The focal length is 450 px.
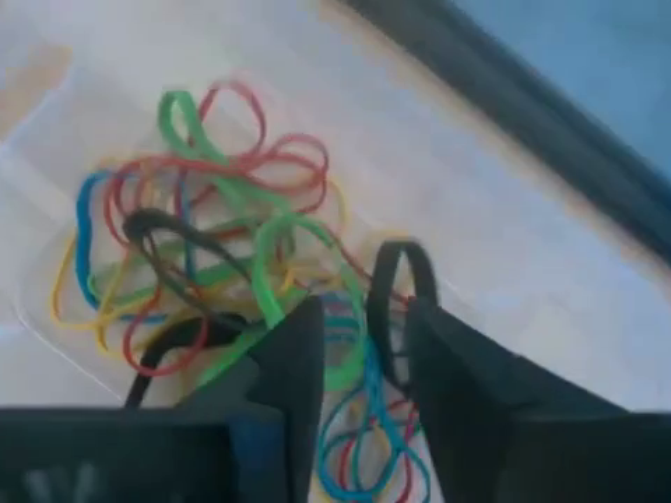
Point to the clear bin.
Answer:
[543, 280]

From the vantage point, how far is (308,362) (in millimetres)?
83

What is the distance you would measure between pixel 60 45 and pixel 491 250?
207 mm

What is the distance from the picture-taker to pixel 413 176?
206 mm

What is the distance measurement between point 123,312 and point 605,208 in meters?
0.221

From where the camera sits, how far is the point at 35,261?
17.2cm

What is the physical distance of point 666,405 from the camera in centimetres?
21.3

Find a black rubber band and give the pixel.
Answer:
(396, 302)

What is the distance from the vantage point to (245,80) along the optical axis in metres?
0.198

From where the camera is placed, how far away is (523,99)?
0.219 metres

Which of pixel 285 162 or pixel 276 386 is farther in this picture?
pixel 285 162

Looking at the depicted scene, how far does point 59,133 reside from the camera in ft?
0.594

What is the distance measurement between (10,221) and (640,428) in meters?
0.206

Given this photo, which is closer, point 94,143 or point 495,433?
point 495,433

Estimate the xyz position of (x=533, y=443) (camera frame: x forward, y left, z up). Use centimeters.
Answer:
(5.6, -2.4, -2.3)

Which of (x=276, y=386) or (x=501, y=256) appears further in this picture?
(x=501, y=256)

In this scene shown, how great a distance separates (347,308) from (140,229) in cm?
8.7

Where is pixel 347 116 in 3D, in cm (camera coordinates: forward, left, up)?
(20.4, -0.5, 6.0)

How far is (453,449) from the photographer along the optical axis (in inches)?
3.08
